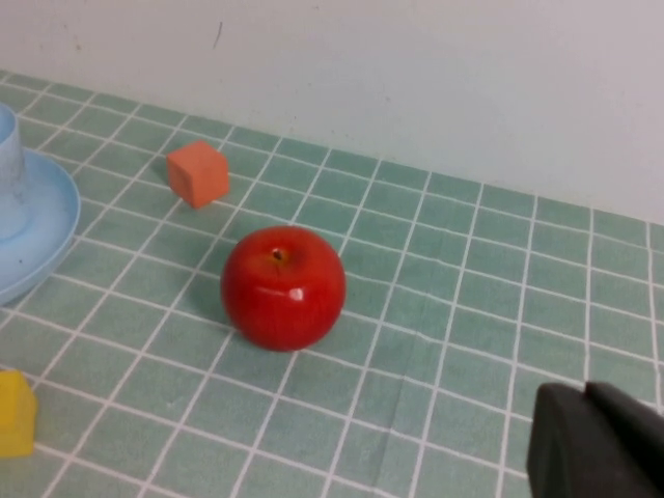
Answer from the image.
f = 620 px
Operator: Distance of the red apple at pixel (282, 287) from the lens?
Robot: ~0.376 m.
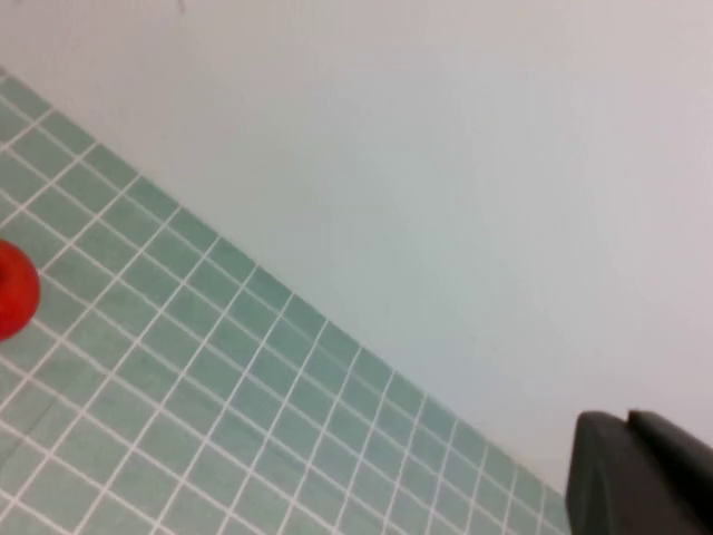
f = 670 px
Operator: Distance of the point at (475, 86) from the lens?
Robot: ~0.509 m.
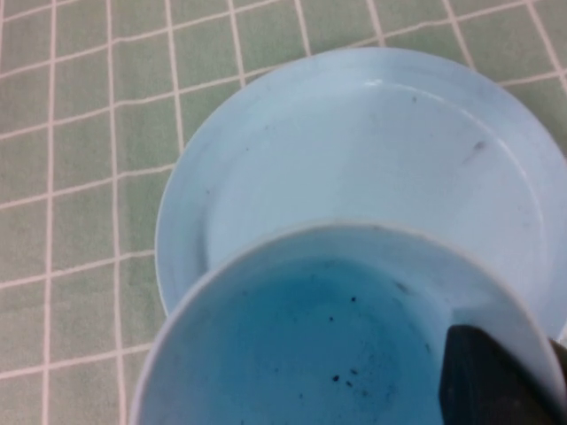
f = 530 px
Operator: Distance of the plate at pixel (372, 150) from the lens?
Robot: ~0.265 m.
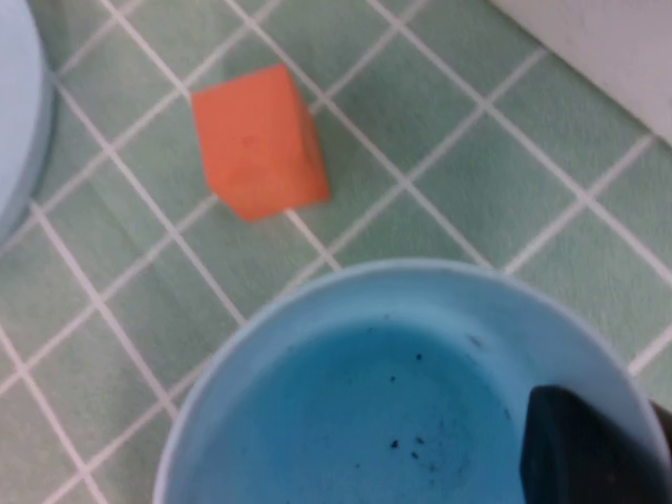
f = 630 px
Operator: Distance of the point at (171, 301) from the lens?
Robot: ~0.268 m.
